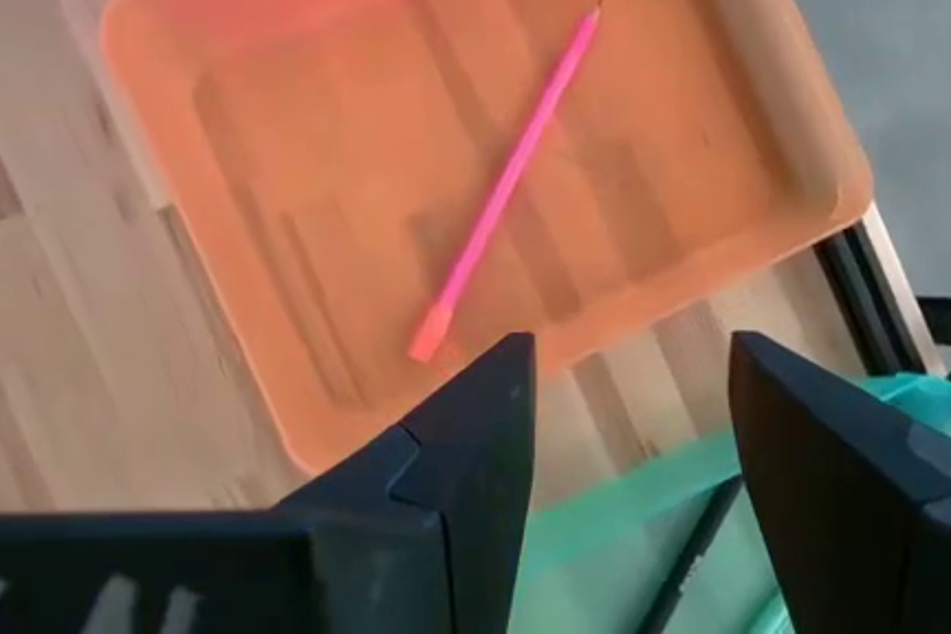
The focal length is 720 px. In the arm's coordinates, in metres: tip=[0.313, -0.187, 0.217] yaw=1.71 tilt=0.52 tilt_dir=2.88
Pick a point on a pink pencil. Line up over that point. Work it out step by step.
Pink pencil: pixel (432, 333)
Going straight down, the gripper lands at: (491, 335)
Error right in the image ≈ -0.026 m
Error up in the image ≈ 0.001 m
Image right, in the arm's axes = (cos(yaw), sin(yaw)) = (cos(1.71), sin(1.71)) = (-0.139, 0.990)
Image up, in the arm's axes = (-sin(yaw), cos(yaw)) = (-0.990, -0.139)
Move = error right × image right + error up × image up = -0.026 × (-0.139, 0.990) + 0.001 × (-0.990, -0.139) = (0.003, -0.026) m
New position = tip + move = (0.313, -0.187) + (0.003, -0.026) = (0.316, -0.213) m
Length of the move = √(0.003² + (-0.026)²) = 0.026 m
Lined up before the move (within 0.02 m)? 0.026 ≥ 0.02, so no
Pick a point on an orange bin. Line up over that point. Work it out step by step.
Orange bin: pixel (333, 60)
Going straight down, the gripper lands at: (491, 335)
Error right in the image ≈ -0.074 m
Error up in the image ≈ 0.123 m
Image right, in the arm's axes = (cos(yaw), sin(yaw)) = (cos(1.71), sin(1.71)) = (-0.139, 0.990)
Image up, in the arm's axes = (-sin(yaw), cos(yaw)) = (-0.990, -0.139)
Move = error right × image right + error up × image up = -0.074 × (-0.139, 0.990) + 0.123 × (-0.990, -0.139) = (-0.111, -0.090) m
New position = tip + move = (0.313, -0.187) + (-0.111, -0.090) = (0.202, -0.277) m
Length of the move = √((-0.111)² + (-0.090)²) = 0.143 m
Lined up before the move (within 0.02 m)? 0.143 ≥ 0.02, so no
